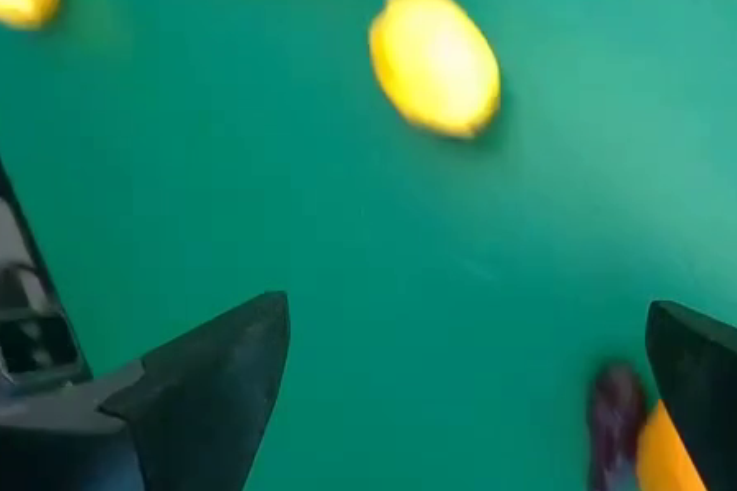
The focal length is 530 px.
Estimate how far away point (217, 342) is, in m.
0.08
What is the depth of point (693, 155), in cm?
21.8
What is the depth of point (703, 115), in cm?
21.8
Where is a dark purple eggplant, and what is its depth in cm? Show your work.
Location: (616, 412)
Edges: (617, 362), (617, 475)
Apparent size = 475 - 362 = 113 px
Real size ≈ 4.4 cm
Distance = focal length · real size / apparent size = 530 · 4.4 / 113 = 20.6 cm
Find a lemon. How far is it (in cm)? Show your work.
Location: (434, 59)
Edges: (386, 5), (484, 126)
Apparent size = √((484 - 386)² + (126 - 5)²) = 156 px
Real size ≈ 6.8 cm
Distance = focal length · real size / apparent size = 530 · 6.8 / 156 = 23.1 cm
